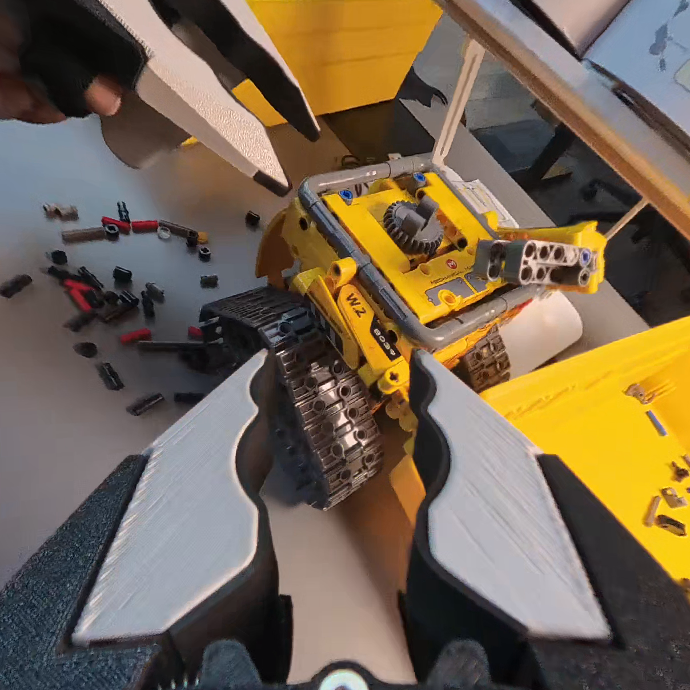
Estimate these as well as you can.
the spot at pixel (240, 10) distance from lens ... 22 cm
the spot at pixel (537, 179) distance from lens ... 199 cm
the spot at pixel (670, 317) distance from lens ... 186 cm
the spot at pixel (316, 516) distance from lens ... 24 cm
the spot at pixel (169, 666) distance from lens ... 6 cm
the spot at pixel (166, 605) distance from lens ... 6 cm
